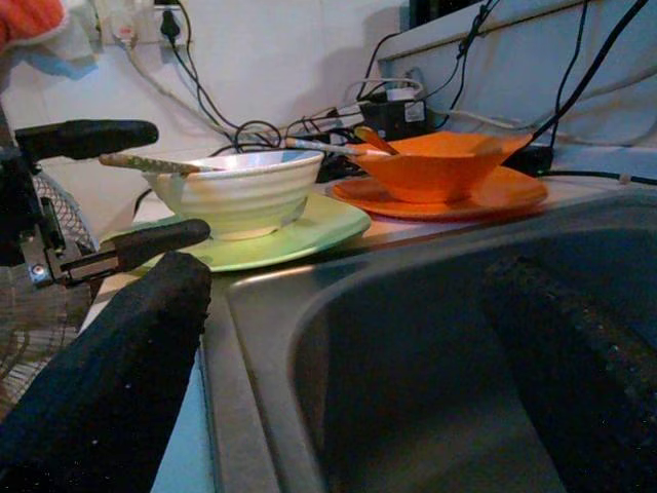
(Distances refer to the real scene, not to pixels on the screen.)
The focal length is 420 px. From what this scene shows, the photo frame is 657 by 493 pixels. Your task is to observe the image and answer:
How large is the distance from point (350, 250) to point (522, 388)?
0.233 meters

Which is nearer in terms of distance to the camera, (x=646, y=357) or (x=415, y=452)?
(x=646, y=357)

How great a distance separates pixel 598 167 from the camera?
0.467 metres

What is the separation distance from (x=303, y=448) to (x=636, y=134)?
47.8cm

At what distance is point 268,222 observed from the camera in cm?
34.0

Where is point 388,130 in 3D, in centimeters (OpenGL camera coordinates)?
(10.6, 19.5, -73.7)

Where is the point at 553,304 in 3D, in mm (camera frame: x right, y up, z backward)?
(43, -12, -79)

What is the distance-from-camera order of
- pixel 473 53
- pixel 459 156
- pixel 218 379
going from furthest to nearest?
pixel 473 53 > pixel 459 156 > pixel 218 379

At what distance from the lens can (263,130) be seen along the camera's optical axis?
0.863m

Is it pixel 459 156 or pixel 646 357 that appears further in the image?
pixel 459 156

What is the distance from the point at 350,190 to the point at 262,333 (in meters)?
0.294

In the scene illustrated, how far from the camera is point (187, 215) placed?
1.078ft

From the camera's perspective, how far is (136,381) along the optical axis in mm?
65

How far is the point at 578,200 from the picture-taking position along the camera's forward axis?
0.400 meters

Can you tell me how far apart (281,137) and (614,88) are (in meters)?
0.589

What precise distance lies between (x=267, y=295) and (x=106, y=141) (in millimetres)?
144

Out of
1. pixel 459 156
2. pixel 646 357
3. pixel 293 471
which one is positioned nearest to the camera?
pixel 646 357

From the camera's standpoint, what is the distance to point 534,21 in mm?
504

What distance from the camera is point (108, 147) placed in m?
0.270

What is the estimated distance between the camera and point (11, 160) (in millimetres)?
225

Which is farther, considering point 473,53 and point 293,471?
point 473,53

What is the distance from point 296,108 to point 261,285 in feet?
2.248

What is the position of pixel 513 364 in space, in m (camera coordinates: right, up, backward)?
(0.040, -0.027, -0.090)
